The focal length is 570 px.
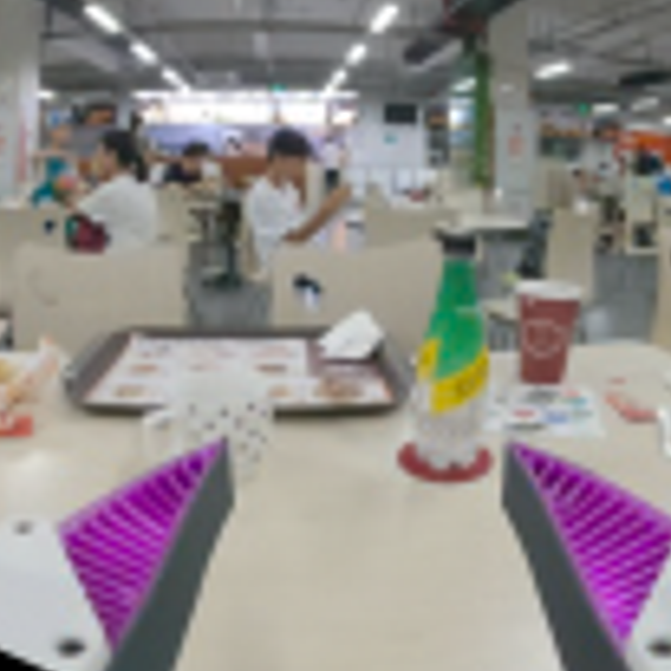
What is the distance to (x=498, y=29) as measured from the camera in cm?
653.0

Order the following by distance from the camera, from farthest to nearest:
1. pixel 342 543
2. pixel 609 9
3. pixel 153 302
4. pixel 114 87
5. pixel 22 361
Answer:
pixel 114 87 > pixel 609 9 > pixel 153 302 > pixel 22 361 > pixel 342 543

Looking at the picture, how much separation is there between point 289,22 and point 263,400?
7.399m

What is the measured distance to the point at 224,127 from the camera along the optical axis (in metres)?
7.192

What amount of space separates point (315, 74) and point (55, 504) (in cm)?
787.5

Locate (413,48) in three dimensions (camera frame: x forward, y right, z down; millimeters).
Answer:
(7149, 1063, -3955)

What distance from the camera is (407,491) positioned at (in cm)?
47.2

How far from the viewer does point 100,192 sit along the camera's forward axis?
258.6cm

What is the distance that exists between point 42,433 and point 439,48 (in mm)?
7888

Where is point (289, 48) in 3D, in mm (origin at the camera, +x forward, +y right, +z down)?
(7185, -689, -3937)

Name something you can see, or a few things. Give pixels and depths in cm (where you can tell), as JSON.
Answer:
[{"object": "cup", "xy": [550, 342], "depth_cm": 67.5}, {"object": "people", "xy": [198, 166]}, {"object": "green bottle", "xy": [452, 348], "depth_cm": 44.6}]

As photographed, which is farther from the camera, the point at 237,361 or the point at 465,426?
the point at 237,361

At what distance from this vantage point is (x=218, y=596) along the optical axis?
34.1 cm

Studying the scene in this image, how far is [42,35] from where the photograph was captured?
598.6cm

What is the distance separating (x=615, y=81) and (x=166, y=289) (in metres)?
8.376

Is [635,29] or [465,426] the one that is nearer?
[465,426]

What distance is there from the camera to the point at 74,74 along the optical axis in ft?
22.129

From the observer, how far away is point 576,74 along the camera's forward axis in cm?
730.4
